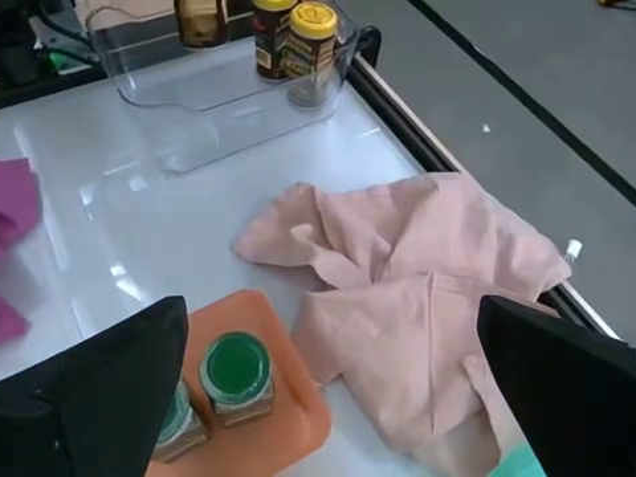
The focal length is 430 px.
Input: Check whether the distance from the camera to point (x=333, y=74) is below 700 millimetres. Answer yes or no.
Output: yes
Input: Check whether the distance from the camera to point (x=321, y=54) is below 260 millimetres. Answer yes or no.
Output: no
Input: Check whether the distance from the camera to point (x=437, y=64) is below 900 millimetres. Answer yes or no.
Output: no
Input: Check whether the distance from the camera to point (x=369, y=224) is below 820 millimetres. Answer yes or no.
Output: yes
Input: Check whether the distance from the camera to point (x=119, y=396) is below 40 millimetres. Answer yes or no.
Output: no
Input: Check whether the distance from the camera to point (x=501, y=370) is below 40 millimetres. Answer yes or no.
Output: no
